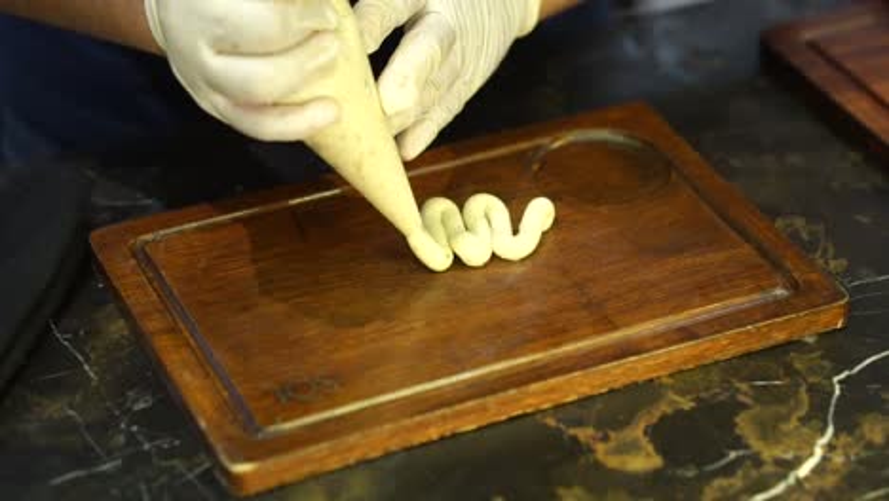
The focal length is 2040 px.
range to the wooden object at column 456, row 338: 42.7 in.
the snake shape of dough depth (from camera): 45.1 in.
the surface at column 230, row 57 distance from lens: 40.2 in.
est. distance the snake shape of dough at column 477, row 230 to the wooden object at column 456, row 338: 3.4 in.
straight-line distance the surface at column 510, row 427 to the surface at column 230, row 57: 9.4 in.
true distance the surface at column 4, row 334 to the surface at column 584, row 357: 12.4 in.
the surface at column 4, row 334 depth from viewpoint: 43.6 in.
